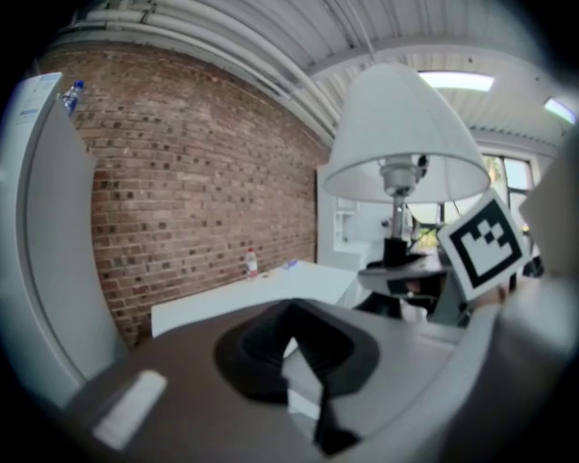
Identify the one closer to the camera: the surface at (335, 288) or the surface at (381, 189).
the surface at (381, 189)
How far away does the surface at (168, 173) sit from the point where this was shot?
613 millimeters
Distance of the surface at (219, 254) from the lens?
902 millimeters
Which one is closer to the lens, the surface at (370, 304) or the surface at (317, 168), in this image?
the surface at (370, 304)
Is the surface at (215, 205) less than 2100 millimeters out from the lens? Yes or no?
yes
Between the surface at (215, 205) and the surface at (381, 189), what's the distance?
948 millimeters
Judging from the image, how far is the surface at (219, 254) from the surface at (370, 304)?
964 millimeters
